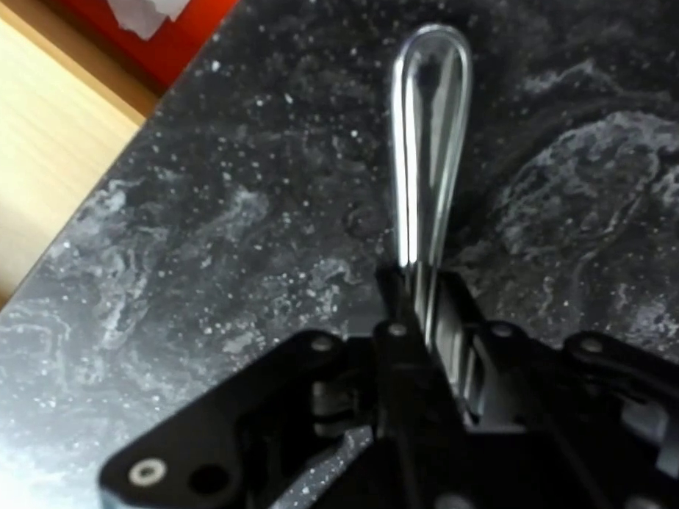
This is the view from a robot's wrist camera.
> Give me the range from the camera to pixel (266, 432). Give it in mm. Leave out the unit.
99
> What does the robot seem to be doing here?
The gripper seems to be grasping a shiny metal utensil on a dark countertop.
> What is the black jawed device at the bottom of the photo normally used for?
It is normally used for gripping and holding objects.
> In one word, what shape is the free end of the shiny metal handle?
Rounded
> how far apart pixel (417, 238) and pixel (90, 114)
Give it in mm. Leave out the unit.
221
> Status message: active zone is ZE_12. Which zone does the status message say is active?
The active zone is ZE_12.
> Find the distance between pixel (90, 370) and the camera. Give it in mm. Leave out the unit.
175
